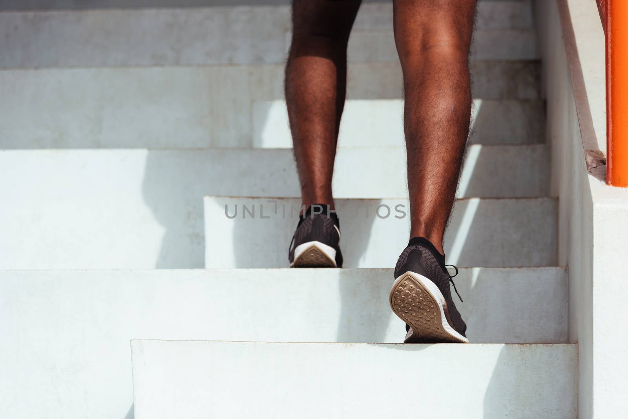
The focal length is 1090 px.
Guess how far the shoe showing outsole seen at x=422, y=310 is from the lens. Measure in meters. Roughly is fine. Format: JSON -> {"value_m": 1.58}
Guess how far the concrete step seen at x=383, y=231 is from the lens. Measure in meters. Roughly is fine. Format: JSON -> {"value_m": 2.06}
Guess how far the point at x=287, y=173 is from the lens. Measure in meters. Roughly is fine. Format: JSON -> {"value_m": 2.31}
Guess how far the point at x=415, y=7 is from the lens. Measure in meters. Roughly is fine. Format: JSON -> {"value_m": 1.71}
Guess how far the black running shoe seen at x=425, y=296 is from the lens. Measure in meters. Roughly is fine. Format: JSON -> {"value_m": 1.56}
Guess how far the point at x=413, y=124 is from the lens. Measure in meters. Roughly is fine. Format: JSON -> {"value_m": 1.67}
